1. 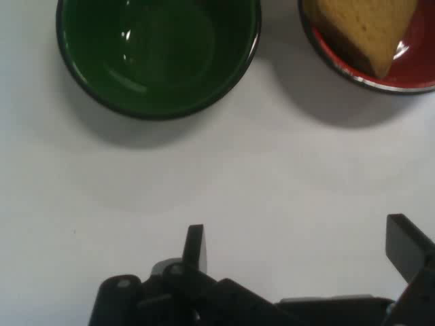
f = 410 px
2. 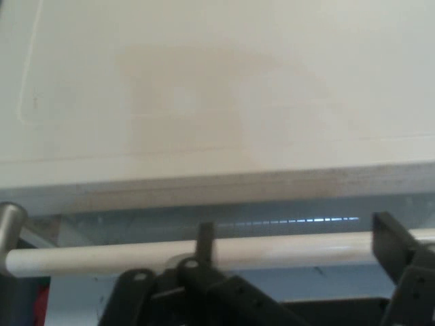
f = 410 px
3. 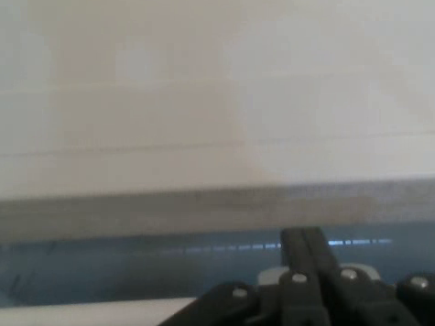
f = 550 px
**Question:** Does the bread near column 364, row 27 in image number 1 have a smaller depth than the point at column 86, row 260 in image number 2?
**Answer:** No.

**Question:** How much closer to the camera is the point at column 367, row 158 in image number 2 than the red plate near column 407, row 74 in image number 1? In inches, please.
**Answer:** 3.4 inches.

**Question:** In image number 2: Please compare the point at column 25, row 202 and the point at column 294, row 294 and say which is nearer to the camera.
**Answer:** The point at column 25, row 202.

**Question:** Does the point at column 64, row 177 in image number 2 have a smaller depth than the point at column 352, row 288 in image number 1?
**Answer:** Yes.

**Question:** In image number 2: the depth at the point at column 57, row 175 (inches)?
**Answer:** Roughly 11.7 inches.

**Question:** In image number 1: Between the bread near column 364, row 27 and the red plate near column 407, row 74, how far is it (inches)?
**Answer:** Roughly 2.9 inches.

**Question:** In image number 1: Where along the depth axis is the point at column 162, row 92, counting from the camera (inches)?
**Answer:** Roughly 15.1 inches.

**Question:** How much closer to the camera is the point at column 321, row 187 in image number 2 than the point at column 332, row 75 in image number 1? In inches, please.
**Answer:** 3.7 inches.

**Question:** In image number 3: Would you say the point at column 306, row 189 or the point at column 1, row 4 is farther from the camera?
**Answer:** The point at column 1, row 4.

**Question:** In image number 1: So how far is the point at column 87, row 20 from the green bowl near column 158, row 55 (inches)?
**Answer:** Roughly 2.7 inches.

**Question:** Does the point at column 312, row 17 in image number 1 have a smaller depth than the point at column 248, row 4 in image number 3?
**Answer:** No.

